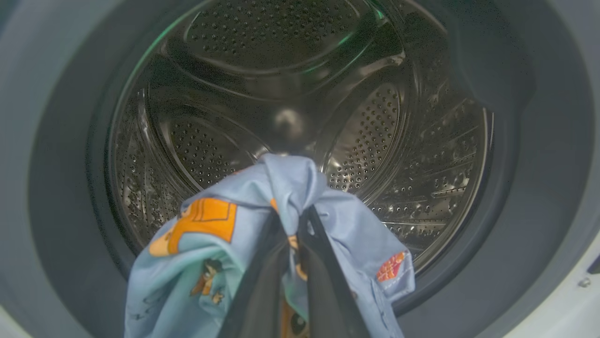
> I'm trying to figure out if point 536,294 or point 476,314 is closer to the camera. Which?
point 536,294
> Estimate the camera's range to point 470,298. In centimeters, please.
approximately 18.7 cm
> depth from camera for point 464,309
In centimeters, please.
approximately 18.5 cm
